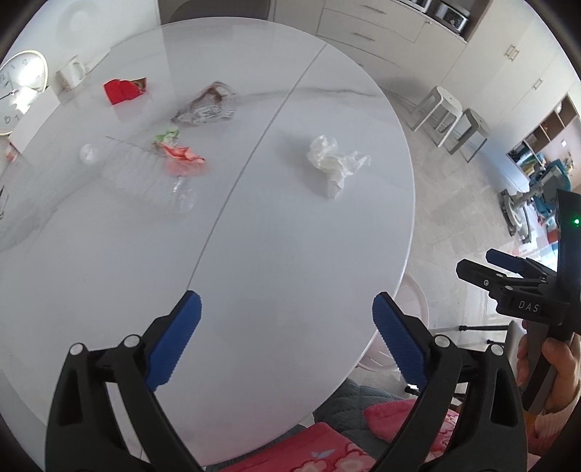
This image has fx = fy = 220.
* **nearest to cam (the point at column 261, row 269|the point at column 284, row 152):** point at column 261, row 269
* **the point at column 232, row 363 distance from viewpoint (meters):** 0.190
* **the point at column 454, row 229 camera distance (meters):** 1.173
